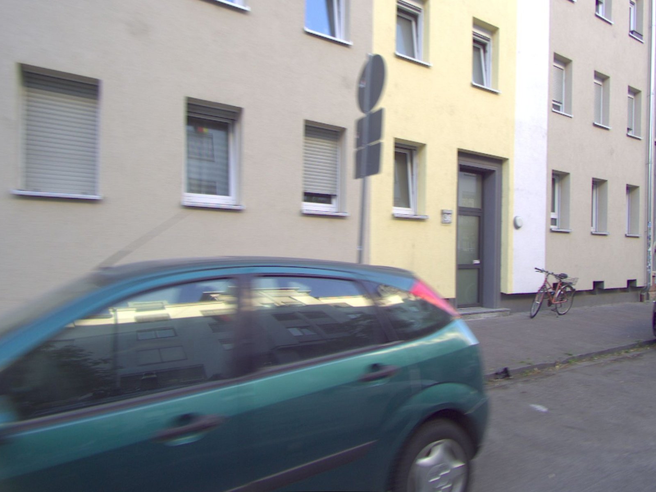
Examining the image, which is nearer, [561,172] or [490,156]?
[490,156]

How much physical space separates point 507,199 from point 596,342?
3.44 m

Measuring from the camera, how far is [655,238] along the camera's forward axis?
13.5m

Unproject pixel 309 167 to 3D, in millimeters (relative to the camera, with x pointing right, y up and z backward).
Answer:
(-311, 1247, -6715)

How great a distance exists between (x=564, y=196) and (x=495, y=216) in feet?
8.58

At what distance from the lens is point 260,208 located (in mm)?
6035

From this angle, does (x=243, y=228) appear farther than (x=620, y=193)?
No

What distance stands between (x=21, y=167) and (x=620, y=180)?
44.9 feet

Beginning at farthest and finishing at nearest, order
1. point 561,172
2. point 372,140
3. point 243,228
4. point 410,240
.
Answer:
point 561,172 > point 410,240 > point 243,228 > point 372,140

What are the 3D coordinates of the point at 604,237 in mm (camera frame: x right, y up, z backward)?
(7613, 236, -11005)

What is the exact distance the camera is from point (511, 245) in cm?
901

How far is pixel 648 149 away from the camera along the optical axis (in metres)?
12.3

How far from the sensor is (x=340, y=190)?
689 centimetres

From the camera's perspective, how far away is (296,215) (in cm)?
636

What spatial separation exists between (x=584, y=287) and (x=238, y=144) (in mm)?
10300

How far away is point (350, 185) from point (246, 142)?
1.86 meters

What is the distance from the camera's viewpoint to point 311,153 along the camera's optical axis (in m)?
6.76

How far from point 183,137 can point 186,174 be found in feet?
1.71

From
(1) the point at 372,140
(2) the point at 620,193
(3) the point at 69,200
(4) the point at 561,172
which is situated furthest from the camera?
(2) the point at 620,193

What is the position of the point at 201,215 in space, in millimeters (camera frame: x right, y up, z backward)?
(-1752, 410, -5610)

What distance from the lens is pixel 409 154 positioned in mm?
8141

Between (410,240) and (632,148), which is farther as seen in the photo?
(632,148)

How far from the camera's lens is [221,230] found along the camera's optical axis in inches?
226
